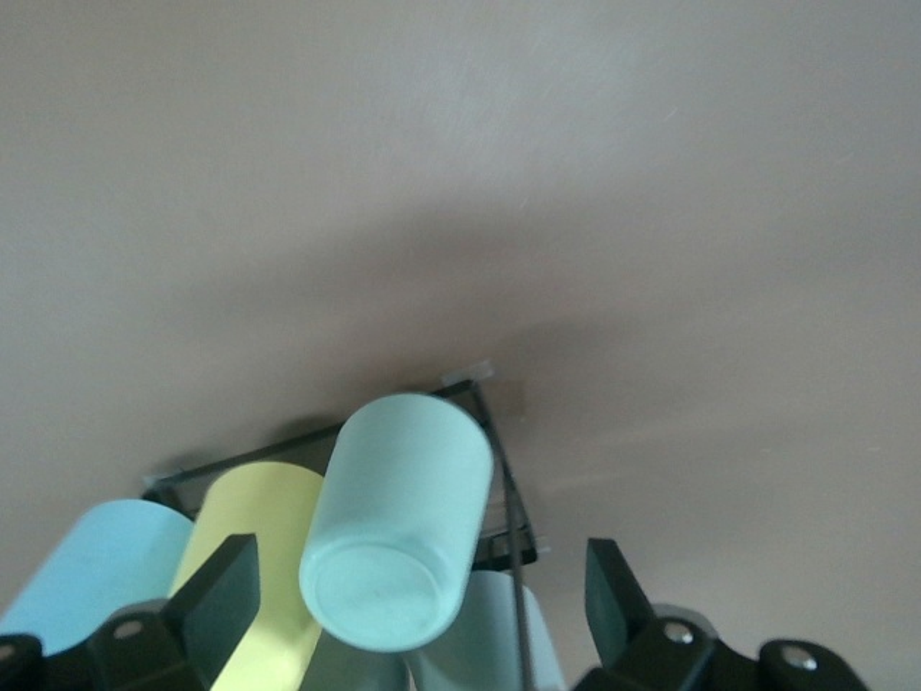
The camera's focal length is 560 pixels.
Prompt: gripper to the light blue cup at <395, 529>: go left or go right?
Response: left

